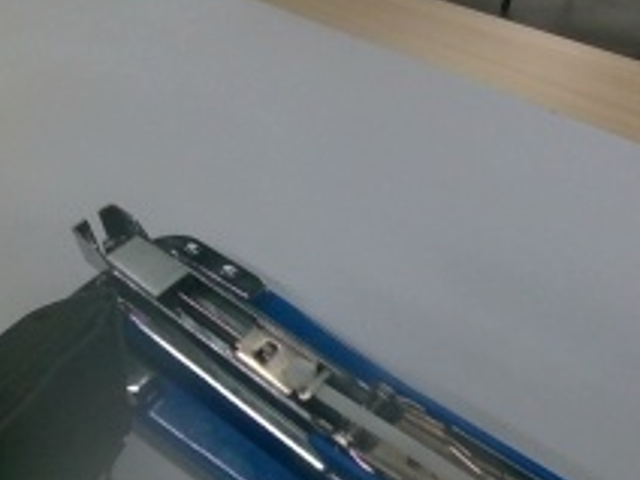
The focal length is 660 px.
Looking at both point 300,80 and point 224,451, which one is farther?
point 300,80

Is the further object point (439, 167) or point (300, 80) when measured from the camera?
point (300, 80)

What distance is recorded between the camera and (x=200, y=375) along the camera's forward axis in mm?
175

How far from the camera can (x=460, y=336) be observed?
0.663ft

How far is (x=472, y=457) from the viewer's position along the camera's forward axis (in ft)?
0.452

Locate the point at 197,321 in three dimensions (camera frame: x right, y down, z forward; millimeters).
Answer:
(-33, 22, 178)

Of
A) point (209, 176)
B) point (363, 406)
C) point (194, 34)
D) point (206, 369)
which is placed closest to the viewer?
point (363, 406)

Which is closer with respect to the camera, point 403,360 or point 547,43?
point 403,360

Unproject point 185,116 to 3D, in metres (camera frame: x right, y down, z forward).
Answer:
(-0.061, -0.057, 0.311)

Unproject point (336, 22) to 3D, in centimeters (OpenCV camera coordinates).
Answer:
(1.1, -13.4, 41.2)

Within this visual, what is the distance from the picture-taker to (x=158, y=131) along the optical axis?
305 mm

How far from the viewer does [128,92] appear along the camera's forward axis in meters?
0.332

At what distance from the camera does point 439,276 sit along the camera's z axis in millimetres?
221

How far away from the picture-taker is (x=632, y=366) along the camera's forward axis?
0.187 m

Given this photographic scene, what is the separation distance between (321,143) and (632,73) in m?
0.181

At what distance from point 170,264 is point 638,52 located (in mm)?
1742

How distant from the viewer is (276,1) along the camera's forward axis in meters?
0.440

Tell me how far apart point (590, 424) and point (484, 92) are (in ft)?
0.569

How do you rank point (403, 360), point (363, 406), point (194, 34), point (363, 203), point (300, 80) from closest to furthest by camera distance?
point (363, 406) < point (403, 360) < point (363, 203) < point (300, 80) < point (194, 34)

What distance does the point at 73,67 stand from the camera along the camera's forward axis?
13.96 inches

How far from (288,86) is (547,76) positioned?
0.455 ft

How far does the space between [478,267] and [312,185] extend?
0.077 m

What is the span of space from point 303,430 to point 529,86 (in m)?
0.251
